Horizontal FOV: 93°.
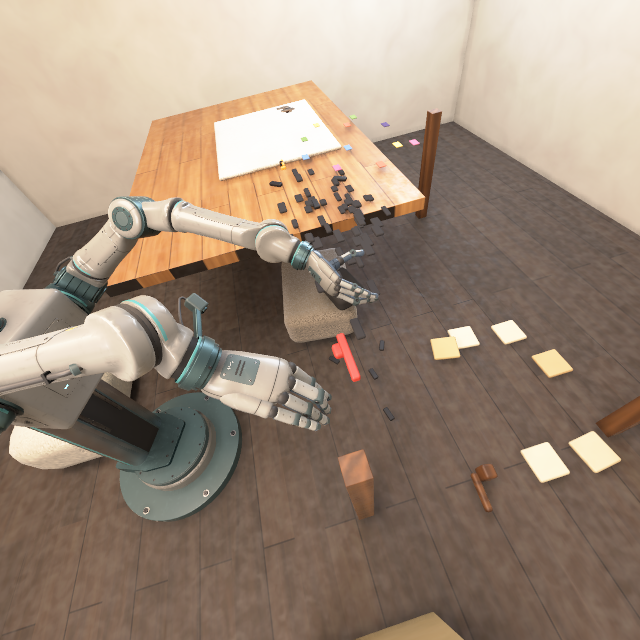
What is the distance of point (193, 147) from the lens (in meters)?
1.74

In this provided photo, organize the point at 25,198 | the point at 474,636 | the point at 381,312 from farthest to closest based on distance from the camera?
1. the point at 25,198
2. the point at 381,312
3. the point at 474,636

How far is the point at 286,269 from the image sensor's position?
5.702ft

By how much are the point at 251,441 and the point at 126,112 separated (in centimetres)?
274.4

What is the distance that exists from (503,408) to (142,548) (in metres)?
1.57

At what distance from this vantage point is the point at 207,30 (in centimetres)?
219.4

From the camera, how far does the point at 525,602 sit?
939 mm

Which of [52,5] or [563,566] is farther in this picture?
[52,5]

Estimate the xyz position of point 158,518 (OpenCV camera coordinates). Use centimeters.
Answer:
(-63.6, 78.1, 118.9)

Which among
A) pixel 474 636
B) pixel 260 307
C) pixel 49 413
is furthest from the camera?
pixel 260 307

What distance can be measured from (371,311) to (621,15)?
2.03 metres

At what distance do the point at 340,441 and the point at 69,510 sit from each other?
1.20 meters

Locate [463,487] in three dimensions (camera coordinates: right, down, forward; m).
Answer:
(0.545, 0.636, 1.148)

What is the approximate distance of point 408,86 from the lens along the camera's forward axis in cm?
278.6

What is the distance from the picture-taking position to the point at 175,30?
2154 millimetres

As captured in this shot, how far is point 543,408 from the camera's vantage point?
1.28 m

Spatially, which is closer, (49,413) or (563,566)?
(49,413)

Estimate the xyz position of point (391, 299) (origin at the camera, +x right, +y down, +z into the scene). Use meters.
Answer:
(0.418, -0.120, 1.768)

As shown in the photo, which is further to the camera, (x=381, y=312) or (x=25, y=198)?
(x=25, y=198)

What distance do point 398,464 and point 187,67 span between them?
305.1 centimetres

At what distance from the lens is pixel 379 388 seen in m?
1.44

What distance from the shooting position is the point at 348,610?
3.231 ft

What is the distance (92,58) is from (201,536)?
3.10 metres
